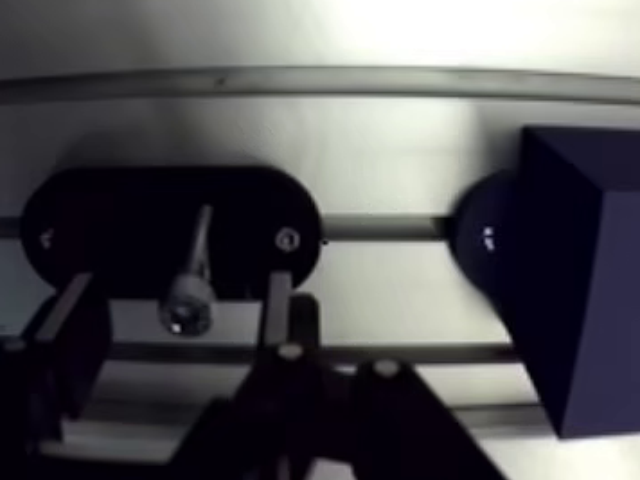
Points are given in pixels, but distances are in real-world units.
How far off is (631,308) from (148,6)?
169mm

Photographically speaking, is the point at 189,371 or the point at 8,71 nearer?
the point at 8,71

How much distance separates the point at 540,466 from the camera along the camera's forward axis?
262 mm

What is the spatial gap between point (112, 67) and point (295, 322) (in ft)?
0.372

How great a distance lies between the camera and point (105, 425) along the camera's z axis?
0.252 meters

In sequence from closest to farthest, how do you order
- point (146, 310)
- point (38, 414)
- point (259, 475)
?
point (259, 475)
point (38, 414)
point (146, 310)

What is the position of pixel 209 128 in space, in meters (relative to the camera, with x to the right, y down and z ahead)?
(-0.036, -0.036, 0.221)

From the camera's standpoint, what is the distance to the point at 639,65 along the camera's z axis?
0.691 feet

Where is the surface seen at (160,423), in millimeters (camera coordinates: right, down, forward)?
(-61, 71, 254)

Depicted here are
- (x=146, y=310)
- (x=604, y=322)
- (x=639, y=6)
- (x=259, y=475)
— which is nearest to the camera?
(x=259, y=475)

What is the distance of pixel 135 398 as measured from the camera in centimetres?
26.0

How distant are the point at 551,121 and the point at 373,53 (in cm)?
6.4

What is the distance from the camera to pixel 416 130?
0.221m

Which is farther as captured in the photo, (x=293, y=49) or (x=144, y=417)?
(x=144, y=417)

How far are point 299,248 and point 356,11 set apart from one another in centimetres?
7.8

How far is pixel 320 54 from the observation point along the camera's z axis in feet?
0.694

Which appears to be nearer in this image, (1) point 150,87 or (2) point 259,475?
(2) point 259,475

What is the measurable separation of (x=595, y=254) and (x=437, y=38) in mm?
88

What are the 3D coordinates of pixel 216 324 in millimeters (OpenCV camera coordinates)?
(-37, 31, 247)

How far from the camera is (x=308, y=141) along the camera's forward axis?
222 millimetres

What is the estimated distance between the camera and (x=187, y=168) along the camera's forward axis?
223 mm

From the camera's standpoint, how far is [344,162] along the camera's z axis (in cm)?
22.5

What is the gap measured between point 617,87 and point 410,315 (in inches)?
4.31
